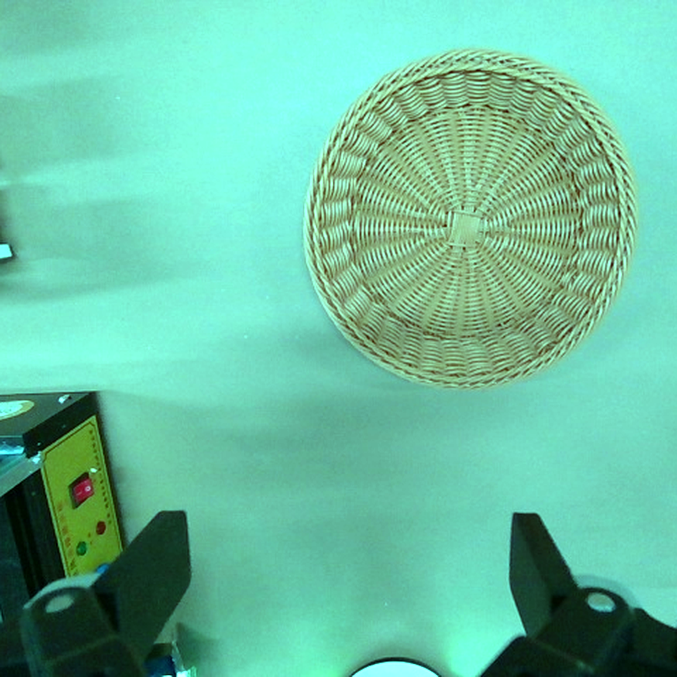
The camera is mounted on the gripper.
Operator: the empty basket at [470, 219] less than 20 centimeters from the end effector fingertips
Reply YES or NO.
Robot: NO
